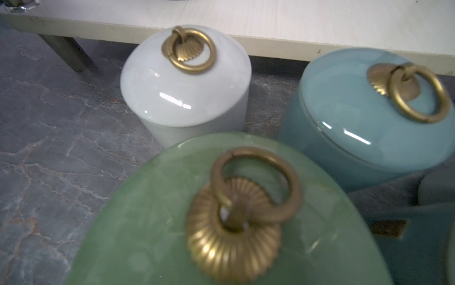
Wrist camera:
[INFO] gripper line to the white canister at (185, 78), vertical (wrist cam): Up by 78 millimetres
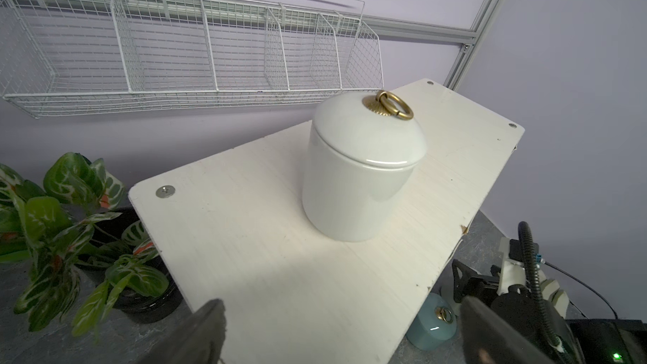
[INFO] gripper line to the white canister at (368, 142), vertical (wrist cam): Up by 45 millimetres
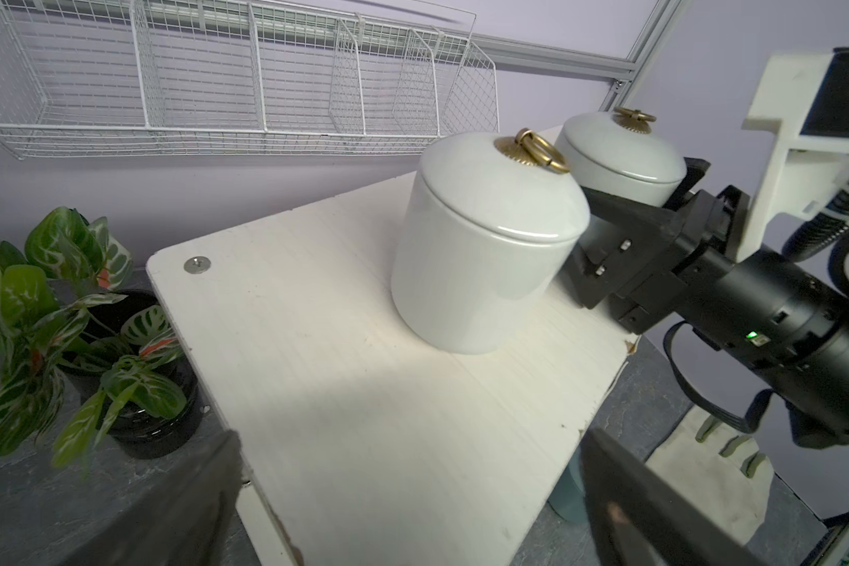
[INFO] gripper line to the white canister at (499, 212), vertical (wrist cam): Up by 44 millimetres
